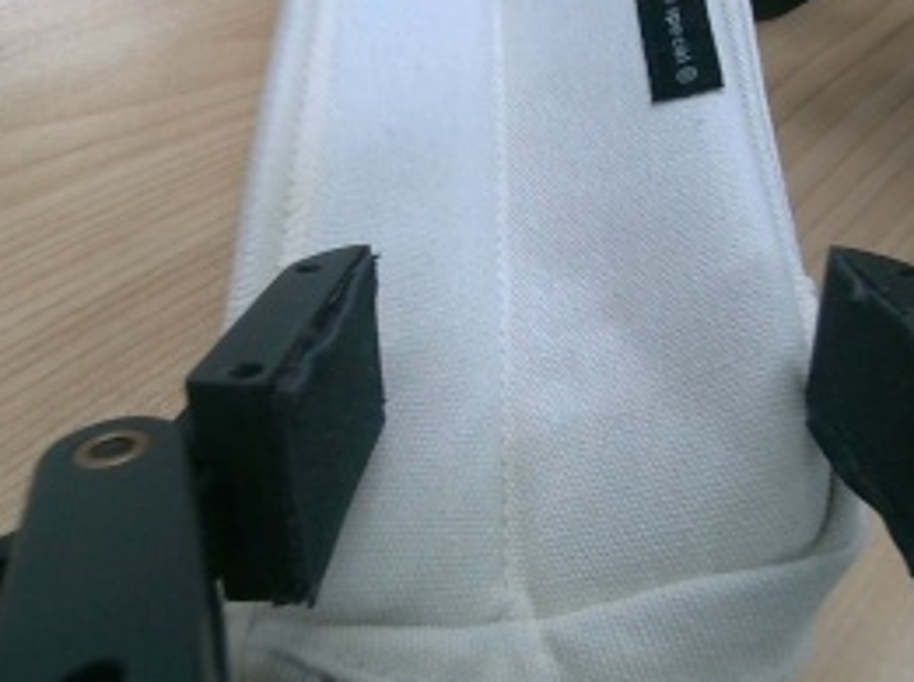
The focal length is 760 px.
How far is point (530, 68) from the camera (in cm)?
16.9
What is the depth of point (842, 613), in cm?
14.9
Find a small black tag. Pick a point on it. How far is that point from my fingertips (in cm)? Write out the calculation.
Where the fingertips would meet: at (618, 328), depth: about 11.2 cm
Small black tag: at (681, 54), depth: about 15.6 cm
Forward = object depth - fingertip depth = 15.6 - 11.2 = 4.4 cm
Right of the fingertips: about 1.7 cm
Down from the fingertips: about -5.6 cm
Straight-line distance = sqrt(forward^2 + right^2 + down^2) = sqrt(4.4^2 + 1.7^2 + (-5.6)^2) = 7.3 cm
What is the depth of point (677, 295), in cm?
12.8
